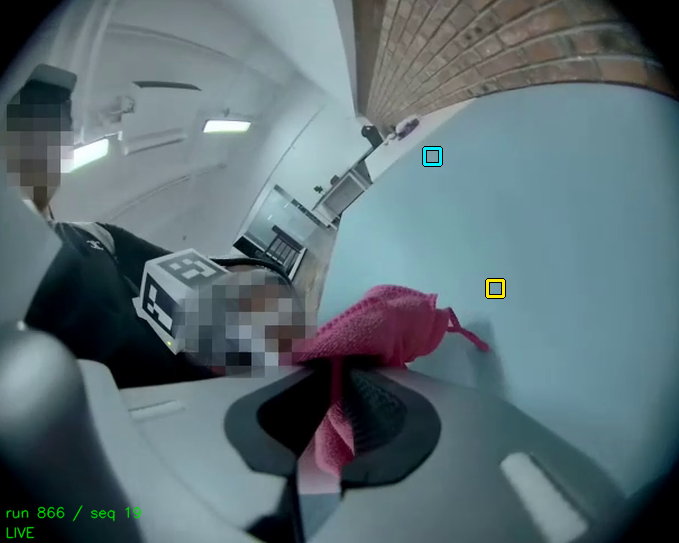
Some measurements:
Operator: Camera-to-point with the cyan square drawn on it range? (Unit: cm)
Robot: 38.0cm.
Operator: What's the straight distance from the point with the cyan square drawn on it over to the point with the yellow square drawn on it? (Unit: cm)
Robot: 43.7cm.
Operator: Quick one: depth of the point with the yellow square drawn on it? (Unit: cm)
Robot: 11.7cm.
